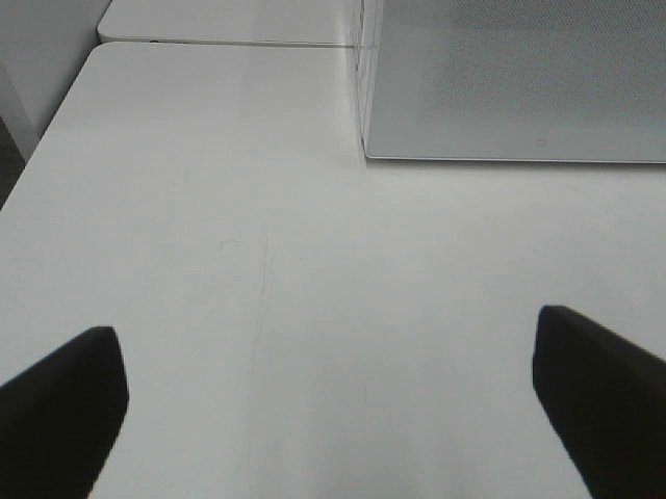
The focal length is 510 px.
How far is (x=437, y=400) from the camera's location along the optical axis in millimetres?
371

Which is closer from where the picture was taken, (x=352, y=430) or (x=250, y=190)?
(x=352, y=430)

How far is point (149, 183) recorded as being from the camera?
515 millimetres

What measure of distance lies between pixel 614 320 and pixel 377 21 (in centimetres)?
31.4

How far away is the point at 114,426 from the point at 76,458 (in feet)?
0.05

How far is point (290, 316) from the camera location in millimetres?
415

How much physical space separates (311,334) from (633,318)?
0.26 m

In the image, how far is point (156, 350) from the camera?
0.39 m

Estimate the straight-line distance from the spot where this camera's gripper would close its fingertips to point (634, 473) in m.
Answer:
0.06

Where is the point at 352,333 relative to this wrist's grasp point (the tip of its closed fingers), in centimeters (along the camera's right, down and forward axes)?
(1.7, 5.3, 28.5)

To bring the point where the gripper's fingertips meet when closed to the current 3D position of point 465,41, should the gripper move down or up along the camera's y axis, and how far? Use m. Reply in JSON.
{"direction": "up", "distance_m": 0.187}

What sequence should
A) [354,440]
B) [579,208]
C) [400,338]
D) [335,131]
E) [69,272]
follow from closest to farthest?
[354,440]
[400,338]
[69,272]
[579,208]
[335,131]

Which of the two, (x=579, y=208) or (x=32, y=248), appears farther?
(x=579, y=208)

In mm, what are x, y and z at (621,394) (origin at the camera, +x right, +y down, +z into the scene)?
(51, 29, 90)

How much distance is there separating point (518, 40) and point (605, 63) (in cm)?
8.5

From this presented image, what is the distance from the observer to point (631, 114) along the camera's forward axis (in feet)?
1.62

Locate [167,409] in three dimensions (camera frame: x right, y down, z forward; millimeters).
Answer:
(-115, 128, 362)

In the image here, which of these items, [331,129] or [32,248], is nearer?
[32,248]

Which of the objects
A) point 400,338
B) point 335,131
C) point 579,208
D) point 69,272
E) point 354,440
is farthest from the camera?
point 335,131

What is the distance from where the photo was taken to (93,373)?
0.347 feet

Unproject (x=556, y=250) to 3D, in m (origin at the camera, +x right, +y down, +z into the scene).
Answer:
(0.204, 0.021, 0.469)

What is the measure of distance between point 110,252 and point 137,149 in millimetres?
142

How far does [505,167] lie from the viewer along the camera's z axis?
542mm

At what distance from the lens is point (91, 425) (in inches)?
4.14

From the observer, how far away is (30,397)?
8.7 cm

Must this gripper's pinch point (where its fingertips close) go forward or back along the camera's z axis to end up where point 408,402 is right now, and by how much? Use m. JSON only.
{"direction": "forward", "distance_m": 0.249}

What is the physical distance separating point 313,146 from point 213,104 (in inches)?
5.50
